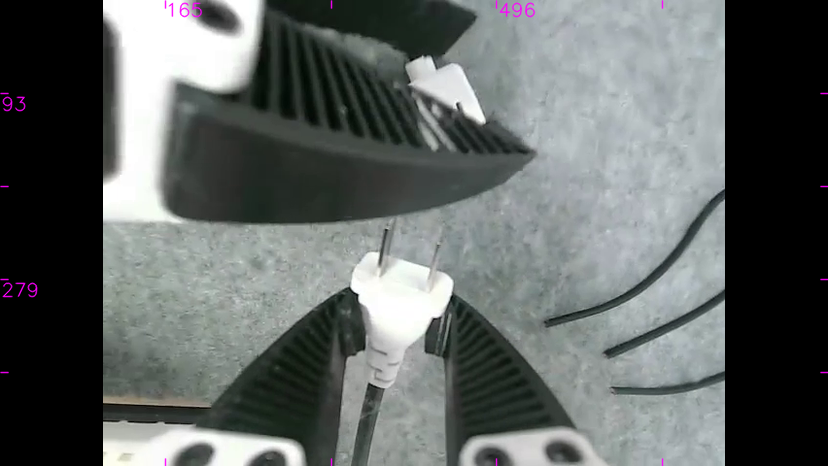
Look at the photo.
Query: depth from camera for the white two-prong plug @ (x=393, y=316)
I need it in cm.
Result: 11.2
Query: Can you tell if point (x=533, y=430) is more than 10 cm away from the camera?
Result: No
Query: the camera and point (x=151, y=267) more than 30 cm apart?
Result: No
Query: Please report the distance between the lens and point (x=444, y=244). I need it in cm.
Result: 21.6
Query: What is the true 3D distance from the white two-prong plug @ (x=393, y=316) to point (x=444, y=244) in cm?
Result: 10.7
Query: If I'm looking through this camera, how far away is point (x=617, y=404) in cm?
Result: 25.8
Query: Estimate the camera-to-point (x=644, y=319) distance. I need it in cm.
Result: 25.1
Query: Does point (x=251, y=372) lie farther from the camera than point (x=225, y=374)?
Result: No
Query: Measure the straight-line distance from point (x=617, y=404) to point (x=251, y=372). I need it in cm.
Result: 23.7
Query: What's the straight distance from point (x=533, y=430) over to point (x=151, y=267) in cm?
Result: 18.0
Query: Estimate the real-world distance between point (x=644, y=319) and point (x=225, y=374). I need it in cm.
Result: 22.4
